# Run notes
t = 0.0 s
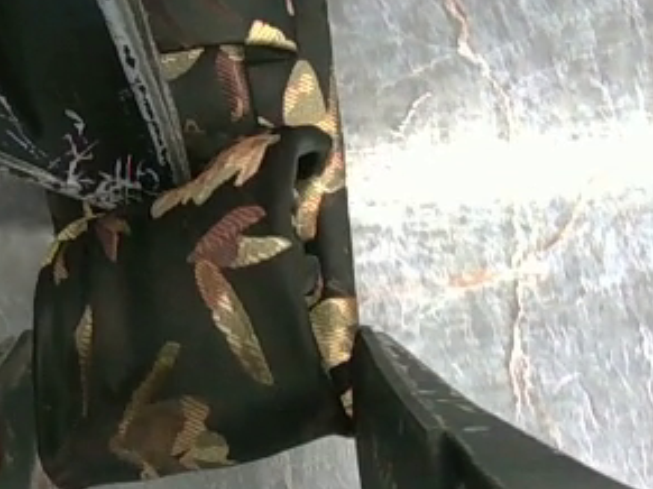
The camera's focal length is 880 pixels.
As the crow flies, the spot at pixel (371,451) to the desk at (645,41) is 0.12 m.
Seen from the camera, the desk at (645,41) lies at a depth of 0.21 m.
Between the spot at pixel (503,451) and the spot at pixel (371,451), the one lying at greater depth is the spot at pixel (371,451).
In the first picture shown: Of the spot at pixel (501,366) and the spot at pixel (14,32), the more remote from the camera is the spot at pixel (501,366).
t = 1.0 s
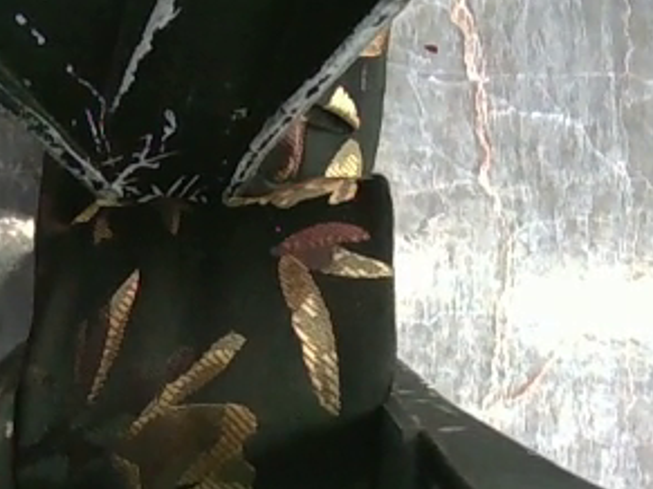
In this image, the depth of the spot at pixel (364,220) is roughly 0.13 m.
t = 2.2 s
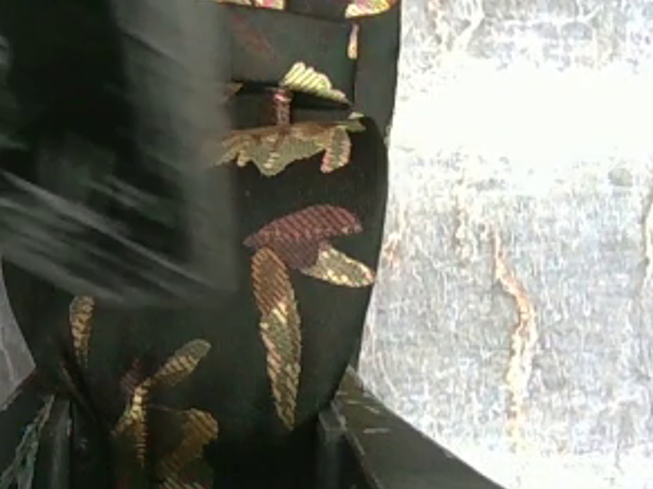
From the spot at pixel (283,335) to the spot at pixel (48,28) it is 0.06 m.
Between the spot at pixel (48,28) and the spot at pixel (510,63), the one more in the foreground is the spot at pixel (48,28).
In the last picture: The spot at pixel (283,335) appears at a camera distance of 0.11 m.
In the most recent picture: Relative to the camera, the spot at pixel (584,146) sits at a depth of 0.17 m.
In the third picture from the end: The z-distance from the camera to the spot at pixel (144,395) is 0.14 m.
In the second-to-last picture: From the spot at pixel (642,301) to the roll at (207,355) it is 0.13 m.
